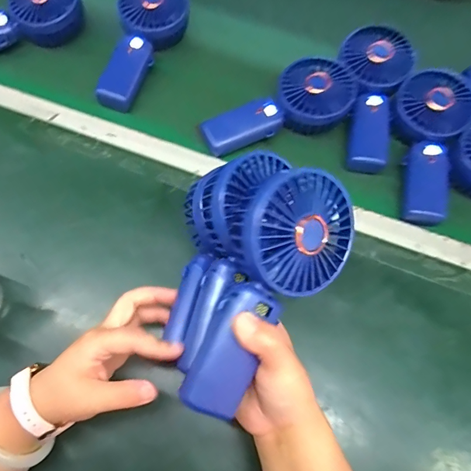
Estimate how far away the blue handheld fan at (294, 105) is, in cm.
45.0
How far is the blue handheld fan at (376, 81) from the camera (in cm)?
46.1
